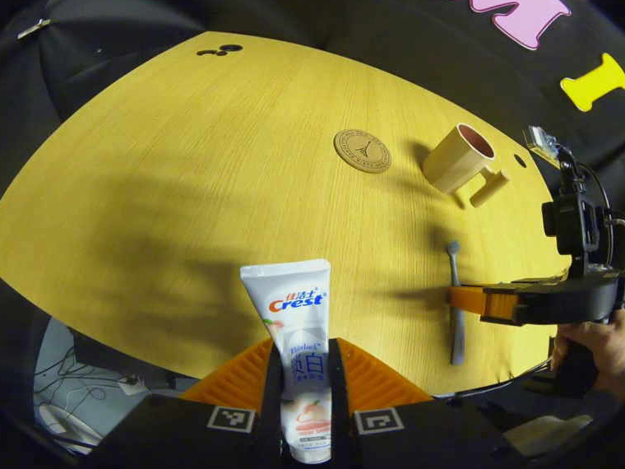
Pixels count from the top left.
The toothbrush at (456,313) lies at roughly 27.3 centimetres from the camera.
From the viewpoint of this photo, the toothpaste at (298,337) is 11.2 centimetres away.
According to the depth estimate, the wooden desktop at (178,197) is 24.5 centimetres from the camera.
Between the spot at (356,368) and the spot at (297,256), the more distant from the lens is the spot at (297,256).
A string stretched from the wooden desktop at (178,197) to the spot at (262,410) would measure 24.0 centimetres.
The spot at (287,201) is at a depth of 28.2 centimetres.
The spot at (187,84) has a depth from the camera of 33.6 centimetres.
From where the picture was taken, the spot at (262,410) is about 7.0 centimetres away.
